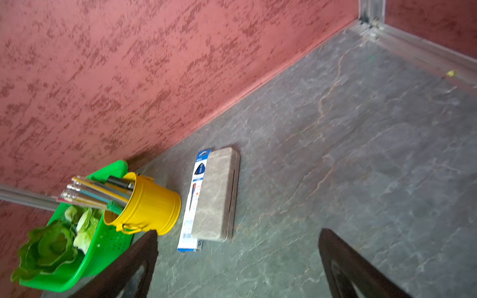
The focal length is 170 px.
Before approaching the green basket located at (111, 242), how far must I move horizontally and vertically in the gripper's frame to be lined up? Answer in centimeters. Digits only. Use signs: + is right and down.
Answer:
(-28.0, 26.1)
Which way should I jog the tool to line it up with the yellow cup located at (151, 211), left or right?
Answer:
left
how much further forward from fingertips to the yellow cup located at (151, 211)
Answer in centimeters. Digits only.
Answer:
17.8
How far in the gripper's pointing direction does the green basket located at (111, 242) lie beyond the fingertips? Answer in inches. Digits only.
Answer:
7.1
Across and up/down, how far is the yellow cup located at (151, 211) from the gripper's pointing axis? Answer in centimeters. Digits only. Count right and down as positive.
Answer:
(-16.8, 16.9)
